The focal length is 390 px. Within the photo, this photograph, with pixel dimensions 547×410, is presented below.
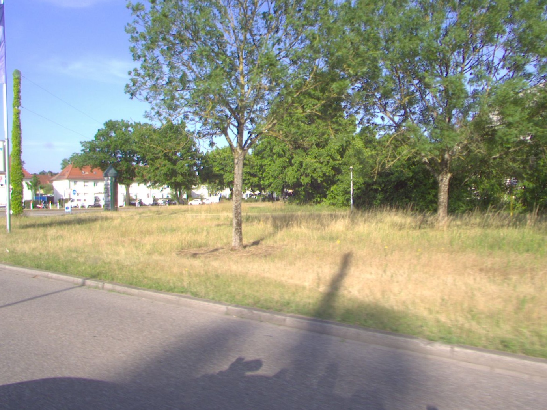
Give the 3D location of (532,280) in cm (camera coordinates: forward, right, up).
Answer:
(685, 470, -132)

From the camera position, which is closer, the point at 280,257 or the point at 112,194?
the point at 280,257

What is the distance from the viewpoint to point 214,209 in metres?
37.6

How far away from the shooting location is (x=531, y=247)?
31.9 feet

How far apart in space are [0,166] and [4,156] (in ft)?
1.72

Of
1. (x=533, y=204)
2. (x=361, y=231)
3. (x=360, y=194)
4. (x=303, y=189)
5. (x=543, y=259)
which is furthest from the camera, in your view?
(x=303, y=189)

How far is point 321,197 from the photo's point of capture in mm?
36183

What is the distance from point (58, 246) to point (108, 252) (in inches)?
89.8

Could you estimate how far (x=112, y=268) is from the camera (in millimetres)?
8554

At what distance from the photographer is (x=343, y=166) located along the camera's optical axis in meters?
36.0

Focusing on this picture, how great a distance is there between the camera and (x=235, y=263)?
9720mm

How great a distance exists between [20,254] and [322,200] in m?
28.0

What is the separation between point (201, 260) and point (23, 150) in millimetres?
30458

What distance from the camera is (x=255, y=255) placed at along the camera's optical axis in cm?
1118

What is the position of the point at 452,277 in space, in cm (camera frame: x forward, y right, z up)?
(728, 342, -133)

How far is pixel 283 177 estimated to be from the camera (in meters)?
36.0

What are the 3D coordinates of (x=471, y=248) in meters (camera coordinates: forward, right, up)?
(10.38, 5.40, -1.15)

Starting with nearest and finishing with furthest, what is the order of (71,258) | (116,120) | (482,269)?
(482,269) → (71,258) → (116,120)

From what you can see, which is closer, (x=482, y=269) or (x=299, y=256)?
(x=482, y=269)

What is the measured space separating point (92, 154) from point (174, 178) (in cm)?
1890

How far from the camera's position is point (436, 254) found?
10.2m

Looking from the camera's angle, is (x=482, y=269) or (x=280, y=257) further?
(x=280, y=257)

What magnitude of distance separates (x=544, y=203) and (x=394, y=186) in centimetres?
944
